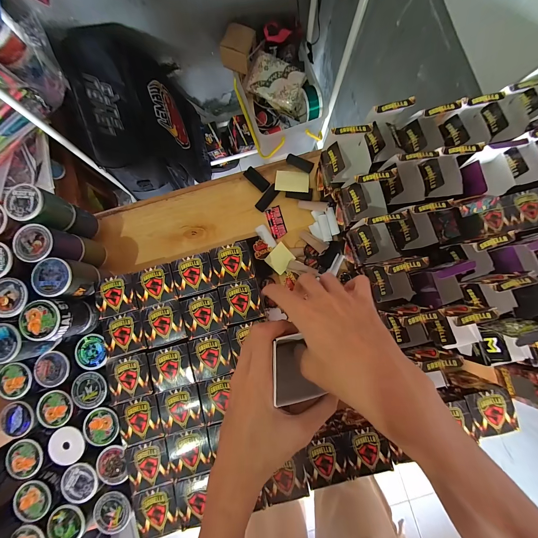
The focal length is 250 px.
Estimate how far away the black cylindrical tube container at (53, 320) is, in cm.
37.3
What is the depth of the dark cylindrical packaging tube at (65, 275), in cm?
38.0
